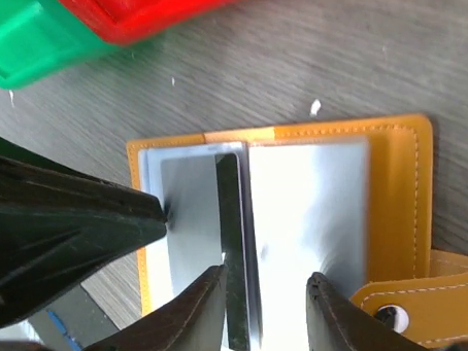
Prompt: Quick check: fingertips to the red bin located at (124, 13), along the approach axis, how far? Measure in cm. Format: JSON
Response: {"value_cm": 7}

Prompt: The red bin sideways from the fingers: how far? Measure in cm. Format: JSON Count right as positive.
Response: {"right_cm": -5}

